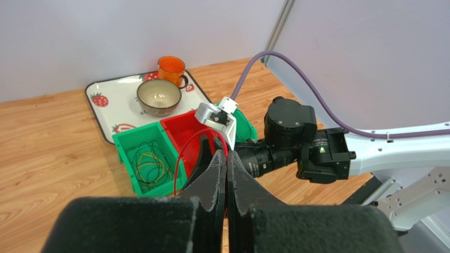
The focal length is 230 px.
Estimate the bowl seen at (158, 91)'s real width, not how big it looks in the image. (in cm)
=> 12.7 centimetres.
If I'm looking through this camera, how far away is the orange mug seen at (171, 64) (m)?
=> 0.778 metres.
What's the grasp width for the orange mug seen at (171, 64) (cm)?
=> 10.7 centimetres.
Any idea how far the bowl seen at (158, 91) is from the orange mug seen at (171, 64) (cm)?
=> 11.5 centimetres.
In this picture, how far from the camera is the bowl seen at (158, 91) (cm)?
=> 73.2 centimetres.
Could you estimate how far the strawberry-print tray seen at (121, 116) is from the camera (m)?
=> 0.677 metres.
